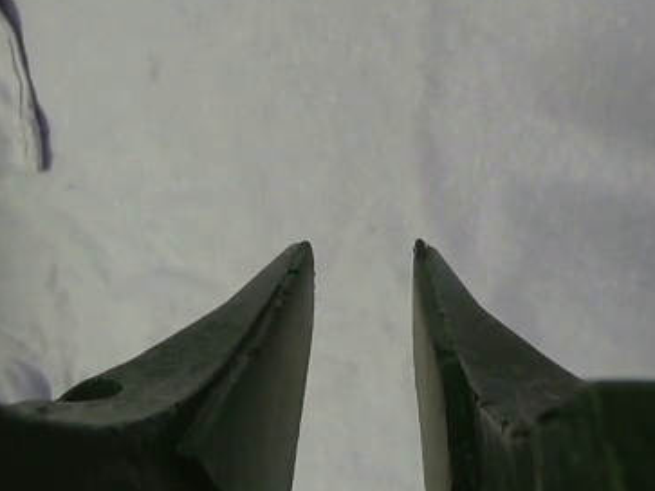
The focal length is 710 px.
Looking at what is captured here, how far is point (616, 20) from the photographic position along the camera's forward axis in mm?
164

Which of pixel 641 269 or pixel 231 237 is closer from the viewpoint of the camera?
pixel 641 269

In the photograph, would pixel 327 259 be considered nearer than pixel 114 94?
Yes

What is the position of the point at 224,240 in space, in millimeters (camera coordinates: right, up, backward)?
(-40, 2, -283)

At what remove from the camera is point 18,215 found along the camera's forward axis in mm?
370

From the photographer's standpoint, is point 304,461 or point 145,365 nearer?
point 145,365

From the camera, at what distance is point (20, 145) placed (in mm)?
337

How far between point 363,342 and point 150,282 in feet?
0.369

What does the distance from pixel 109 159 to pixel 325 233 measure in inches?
4.35

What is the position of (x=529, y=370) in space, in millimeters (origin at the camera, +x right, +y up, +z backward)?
(24, -15, -83)

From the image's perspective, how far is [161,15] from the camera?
252 millimetres

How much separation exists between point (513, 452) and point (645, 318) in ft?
0.547

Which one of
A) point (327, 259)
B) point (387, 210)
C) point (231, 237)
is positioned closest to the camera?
point (387, 210)

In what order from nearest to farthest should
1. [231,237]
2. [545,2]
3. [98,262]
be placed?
[545,2], [231,237], [98,262]

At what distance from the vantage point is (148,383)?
8.2 centimetres

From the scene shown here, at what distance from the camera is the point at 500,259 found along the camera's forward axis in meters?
0.213

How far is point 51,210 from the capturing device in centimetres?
34.9

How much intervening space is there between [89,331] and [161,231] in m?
0.101

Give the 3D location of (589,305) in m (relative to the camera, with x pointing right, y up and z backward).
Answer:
(0.076, -0.017, -0.202)

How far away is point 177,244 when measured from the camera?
0.302 metres

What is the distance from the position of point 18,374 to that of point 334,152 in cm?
30.2

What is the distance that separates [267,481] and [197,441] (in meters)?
0.039

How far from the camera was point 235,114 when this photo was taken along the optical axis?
9.89 inches
